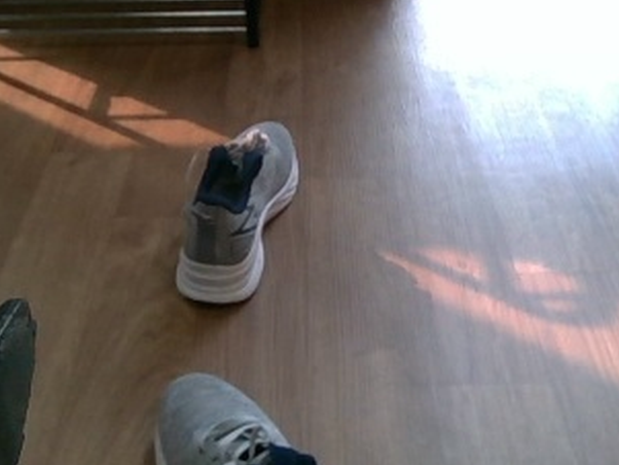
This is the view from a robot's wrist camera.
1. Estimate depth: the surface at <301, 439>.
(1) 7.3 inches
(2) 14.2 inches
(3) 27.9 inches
3
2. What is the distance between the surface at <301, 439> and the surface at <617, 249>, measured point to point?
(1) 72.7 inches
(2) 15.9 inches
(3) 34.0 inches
2
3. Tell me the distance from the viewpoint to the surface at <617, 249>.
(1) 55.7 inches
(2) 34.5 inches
2
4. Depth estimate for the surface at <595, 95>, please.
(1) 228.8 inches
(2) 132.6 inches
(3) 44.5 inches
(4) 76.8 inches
3
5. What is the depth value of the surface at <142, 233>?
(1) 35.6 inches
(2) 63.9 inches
1
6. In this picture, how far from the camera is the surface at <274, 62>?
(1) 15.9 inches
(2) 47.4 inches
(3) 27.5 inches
2
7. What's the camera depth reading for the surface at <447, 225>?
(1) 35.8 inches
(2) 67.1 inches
1
